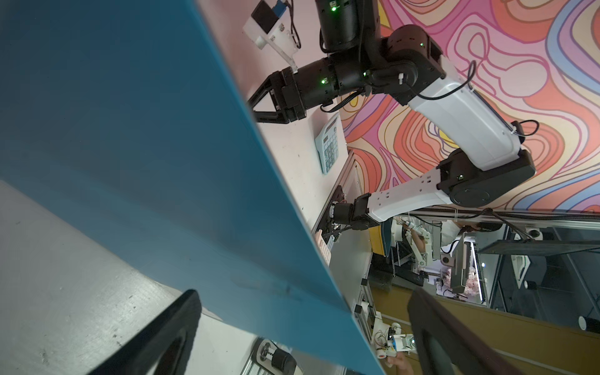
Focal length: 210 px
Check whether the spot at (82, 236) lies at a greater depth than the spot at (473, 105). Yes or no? no
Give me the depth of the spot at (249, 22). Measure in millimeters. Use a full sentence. The camera is separated from the spot at (249, 22) by 283 millimeters.
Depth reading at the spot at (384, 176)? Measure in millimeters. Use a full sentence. From the viewpoint of this photo, the spot at (384, 176) is 868 millimeters away.
